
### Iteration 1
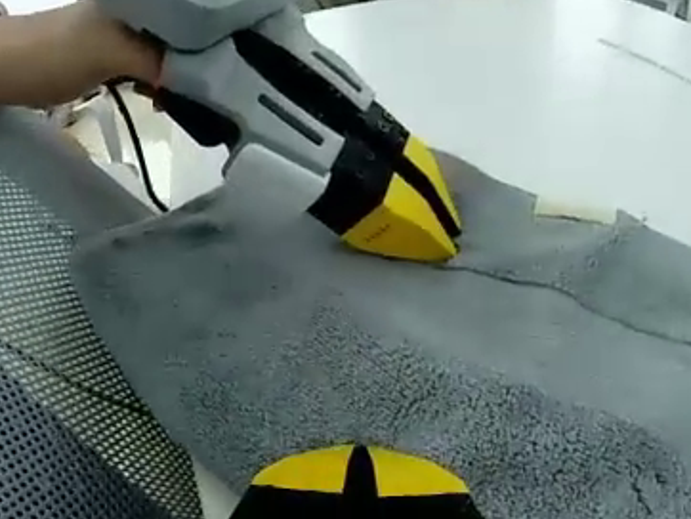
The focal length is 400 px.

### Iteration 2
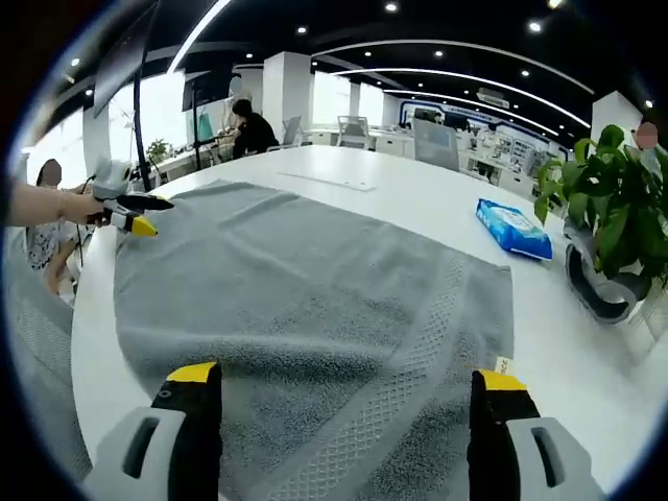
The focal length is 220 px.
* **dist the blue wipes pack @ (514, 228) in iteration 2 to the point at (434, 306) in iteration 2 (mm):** 220
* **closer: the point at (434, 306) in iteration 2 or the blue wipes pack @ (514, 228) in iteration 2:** point at (434, 306) in iteration 2
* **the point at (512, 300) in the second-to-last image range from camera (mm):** 146
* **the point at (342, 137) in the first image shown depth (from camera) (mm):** 144
